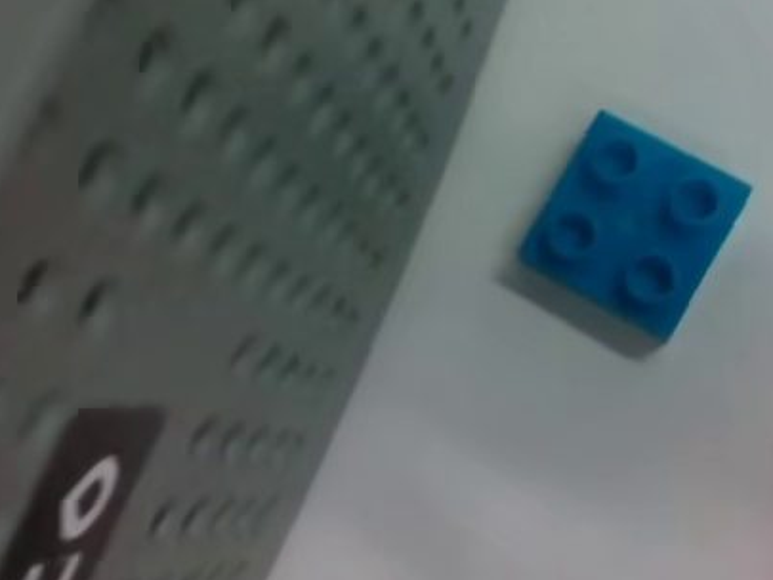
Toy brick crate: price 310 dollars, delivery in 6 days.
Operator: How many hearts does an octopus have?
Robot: An octopus has three hearts.
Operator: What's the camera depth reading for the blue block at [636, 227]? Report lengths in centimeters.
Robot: 20.8 cm.
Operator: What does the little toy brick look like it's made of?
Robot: Plastic
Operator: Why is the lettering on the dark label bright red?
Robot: It isn't red; it's white.
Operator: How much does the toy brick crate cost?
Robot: 310 dollars
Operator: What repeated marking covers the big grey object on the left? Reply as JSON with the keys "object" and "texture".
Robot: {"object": "big grey object", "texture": "rows of small holes or dimples"}
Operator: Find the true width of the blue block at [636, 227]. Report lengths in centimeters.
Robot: 3.0 cm.
